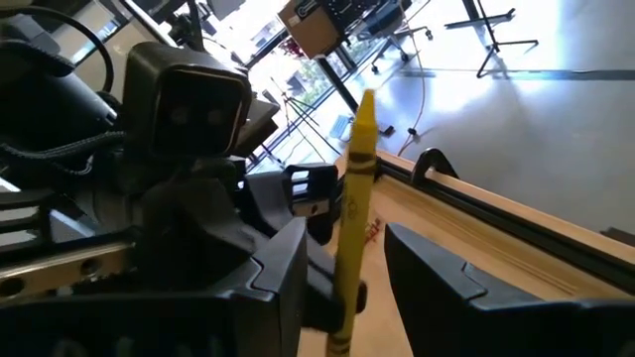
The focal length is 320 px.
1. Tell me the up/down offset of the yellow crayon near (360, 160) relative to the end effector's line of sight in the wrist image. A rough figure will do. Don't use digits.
Up three centimetres
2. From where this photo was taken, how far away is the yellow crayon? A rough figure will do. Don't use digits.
Nine centimetres
